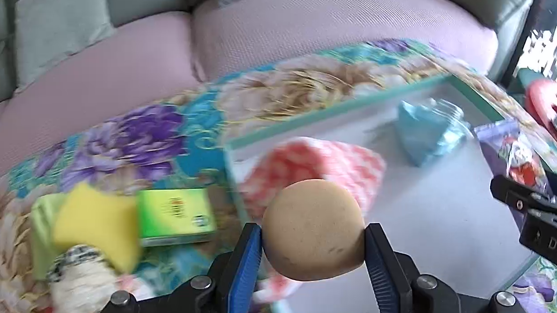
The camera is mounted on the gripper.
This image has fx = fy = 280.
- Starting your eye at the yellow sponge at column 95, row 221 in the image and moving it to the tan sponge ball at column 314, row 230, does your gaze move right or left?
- right
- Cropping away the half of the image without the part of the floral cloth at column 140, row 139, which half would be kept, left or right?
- left
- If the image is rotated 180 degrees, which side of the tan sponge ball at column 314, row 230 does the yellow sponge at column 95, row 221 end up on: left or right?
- right
